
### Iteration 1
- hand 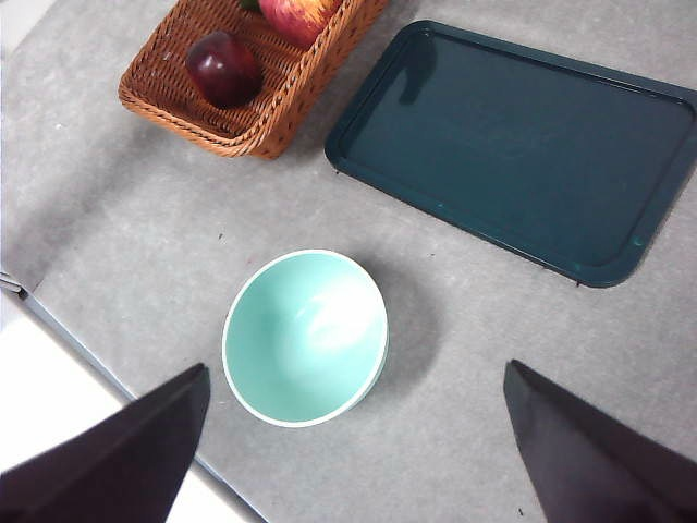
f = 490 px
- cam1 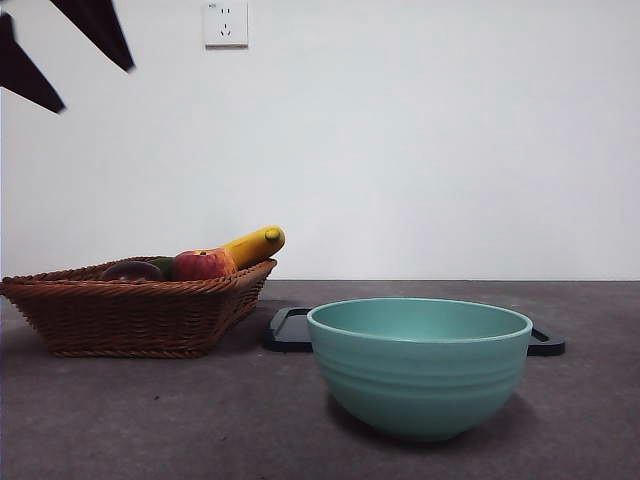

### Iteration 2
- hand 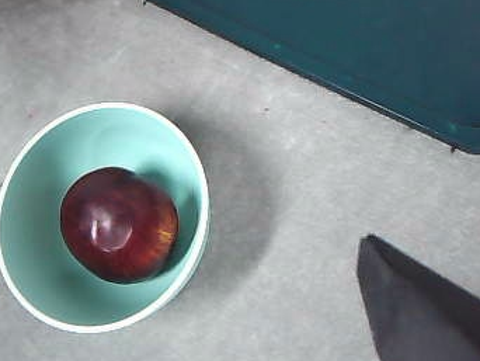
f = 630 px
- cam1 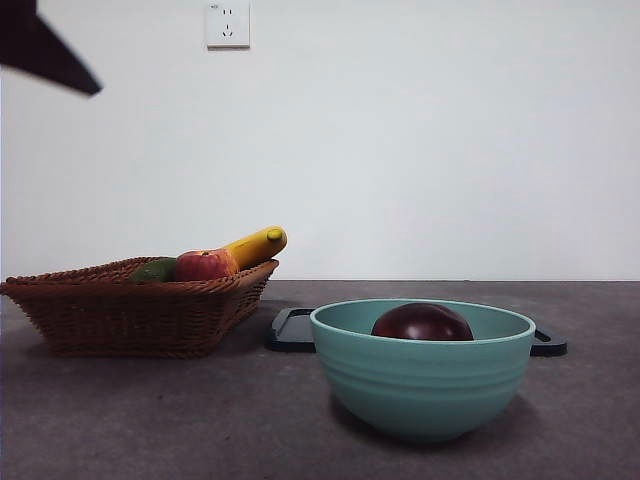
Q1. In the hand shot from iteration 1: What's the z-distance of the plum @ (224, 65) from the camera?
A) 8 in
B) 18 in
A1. B

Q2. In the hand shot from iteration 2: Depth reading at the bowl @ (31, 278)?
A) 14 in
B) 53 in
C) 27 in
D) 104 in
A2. A

